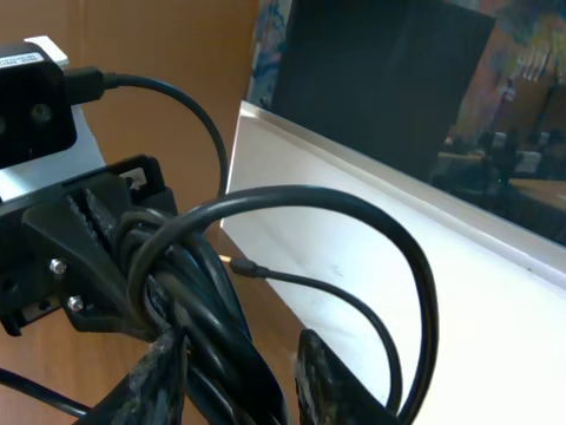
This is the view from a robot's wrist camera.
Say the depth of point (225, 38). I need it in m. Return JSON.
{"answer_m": 0.964}
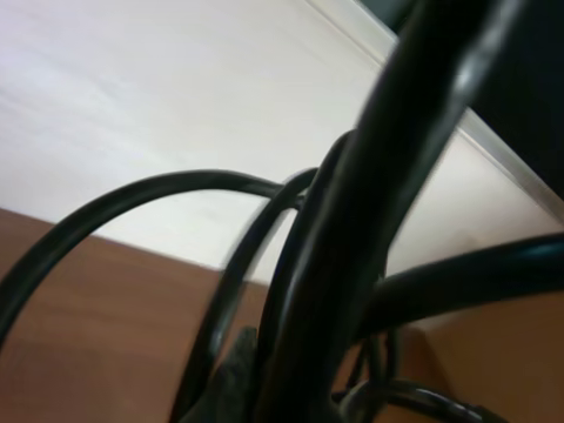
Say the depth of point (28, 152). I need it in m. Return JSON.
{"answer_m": 0.380}
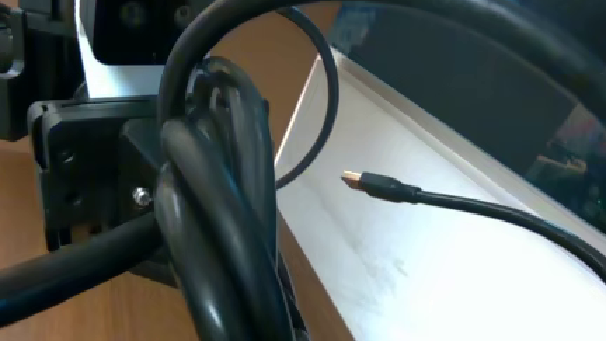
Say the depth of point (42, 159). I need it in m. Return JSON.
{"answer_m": 0.172}
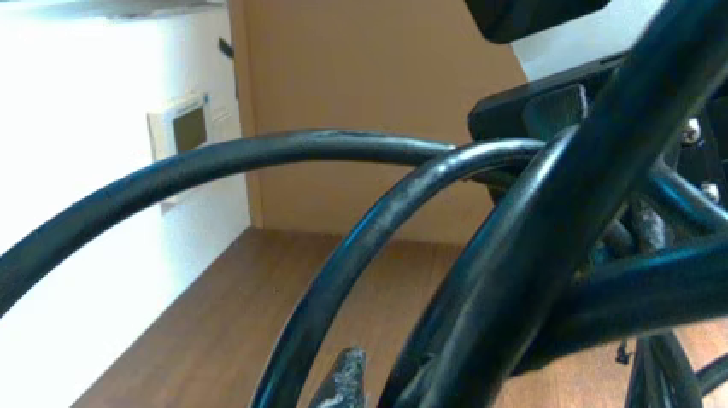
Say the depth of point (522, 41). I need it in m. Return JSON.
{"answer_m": 0.185}
